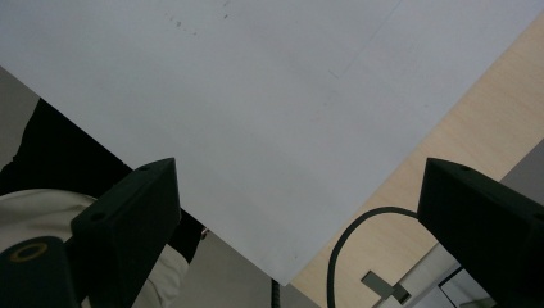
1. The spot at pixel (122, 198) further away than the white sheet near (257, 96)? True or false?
false
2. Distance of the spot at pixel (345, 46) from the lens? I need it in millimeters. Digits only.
341
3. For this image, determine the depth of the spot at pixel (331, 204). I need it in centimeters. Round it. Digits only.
37
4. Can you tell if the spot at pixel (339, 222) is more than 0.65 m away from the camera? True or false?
false
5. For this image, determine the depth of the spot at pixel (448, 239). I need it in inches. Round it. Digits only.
3
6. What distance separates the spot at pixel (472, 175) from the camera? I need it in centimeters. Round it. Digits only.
8
